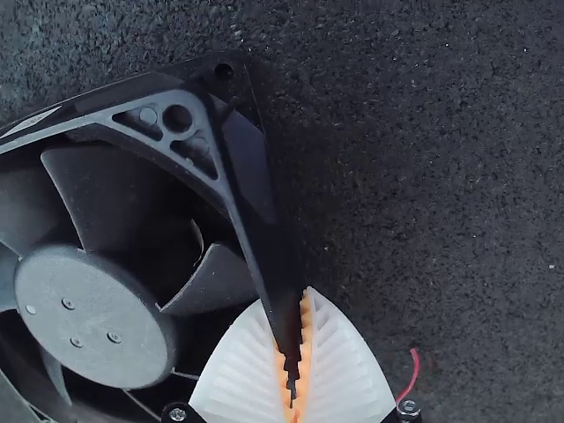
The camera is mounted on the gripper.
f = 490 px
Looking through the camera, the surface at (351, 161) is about 103 millimetres away.
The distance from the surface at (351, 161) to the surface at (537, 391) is 105 millimetres.
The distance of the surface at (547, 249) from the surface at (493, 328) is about 28 millimetres.
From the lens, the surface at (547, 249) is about 107 millimetres away.
